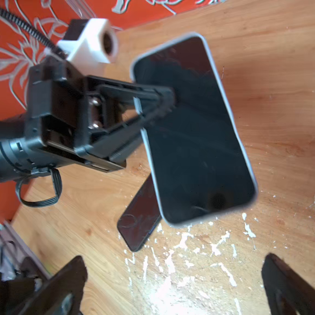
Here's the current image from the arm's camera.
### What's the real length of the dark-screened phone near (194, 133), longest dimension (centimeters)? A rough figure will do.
roughly 15 cm

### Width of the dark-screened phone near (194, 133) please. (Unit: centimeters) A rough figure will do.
roughly 7 cm

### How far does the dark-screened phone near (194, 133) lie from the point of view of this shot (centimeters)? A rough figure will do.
roughly 15 cm

